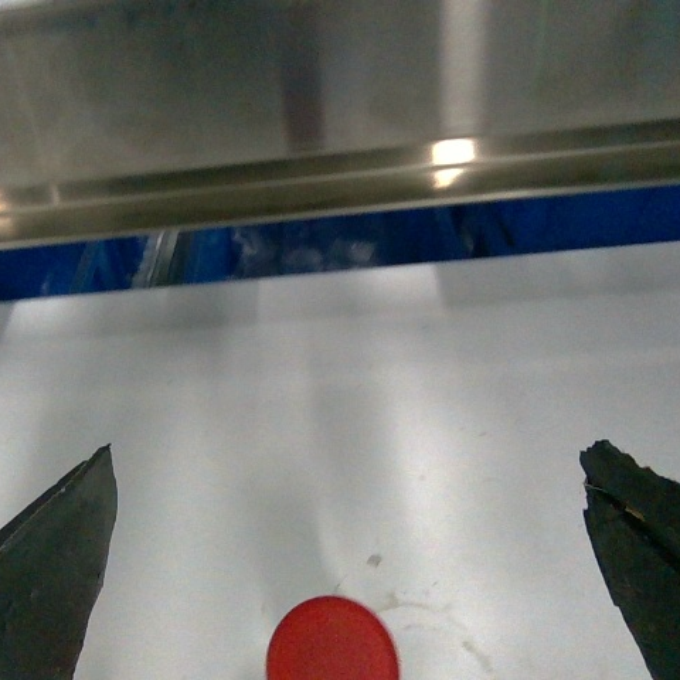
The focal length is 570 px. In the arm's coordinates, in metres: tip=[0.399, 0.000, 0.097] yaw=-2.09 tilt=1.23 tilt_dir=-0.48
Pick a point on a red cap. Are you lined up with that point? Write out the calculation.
Red cap: at (333, 642)
Spot straight below the gripper: (362, 617)
Gap right in the picture ≈ -0.010 m
Gap up in the picture ≈ -0.005 m
Picture right, in the arm's axes = (cos(yaw), sin(yaw)) = (cos(-2.09), sin(-2.09)) = (-0.496, -0.868)
Picture up, in the arm's axes = (-sin(yaw), cos(yaw)) = (0.868, -0.496)
Move = gap right × picture right + gap up × picture up = -0.010 × (-0.496, -0.868) + (-0.005) × (0.868, -0.496) = (0.001, 0.011) m
Target = tip + move = (0.399, 0.000) + (0.001, 0.011) = (0.400, 0.011) m
Length of the move = √(0.001² + 0.011²) = 0.011 m
Lined up (within 0.02 m)? 0.011 < 0.02, so yes
